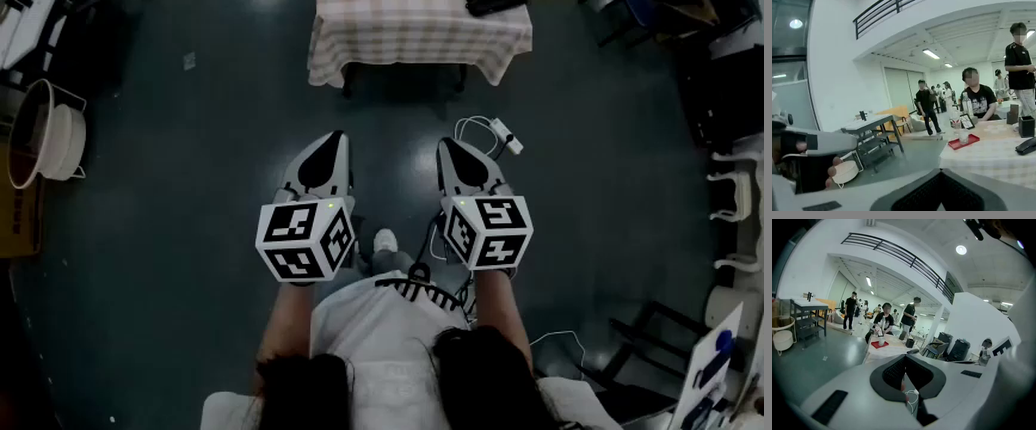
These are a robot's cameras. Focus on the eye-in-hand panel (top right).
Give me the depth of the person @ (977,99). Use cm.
Around 122.2 cm.
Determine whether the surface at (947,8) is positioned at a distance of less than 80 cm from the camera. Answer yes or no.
No.
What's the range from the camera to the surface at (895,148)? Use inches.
Around 100.6 in.
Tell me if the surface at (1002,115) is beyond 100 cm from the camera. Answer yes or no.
Yes.
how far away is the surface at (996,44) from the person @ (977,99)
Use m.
Around 3.956 m.
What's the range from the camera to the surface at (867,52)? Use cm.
Around 285.9 cm.
